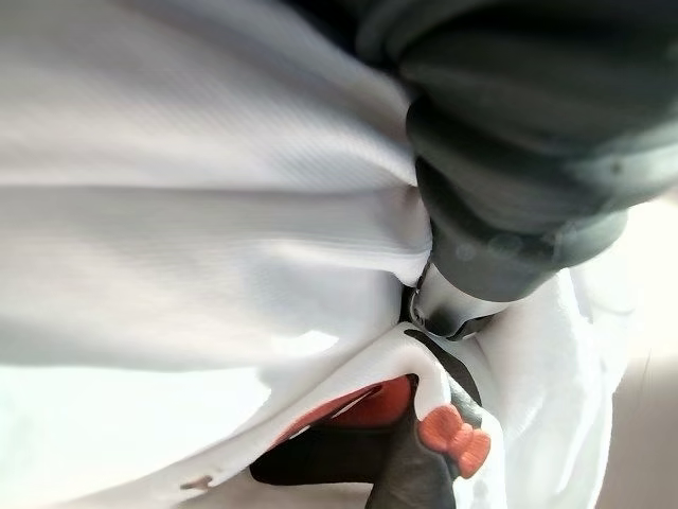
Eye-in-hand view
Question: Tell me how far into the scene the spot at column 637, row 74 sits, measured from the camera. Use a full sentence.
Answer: The z-distance from the camera to the spot at column 637, row 74 is 2.0 inches.

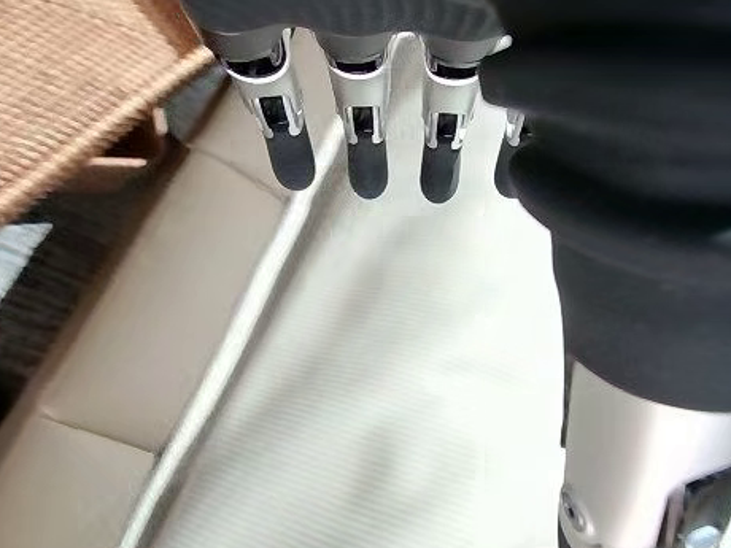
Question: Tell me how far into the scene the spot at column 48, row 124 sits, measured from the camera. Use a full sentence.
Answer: The z-distance from the camera to the spot at column 48, row 124 is 15.9 inches.

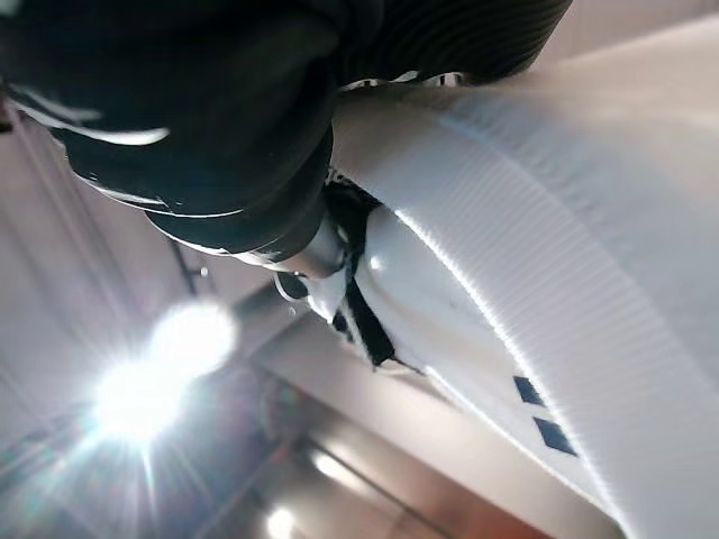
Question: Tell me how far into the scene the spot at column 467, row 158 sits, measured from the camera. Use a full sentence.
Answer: The z-distance from the camera to the spot at column 467, row 158 is 2.5 inches.

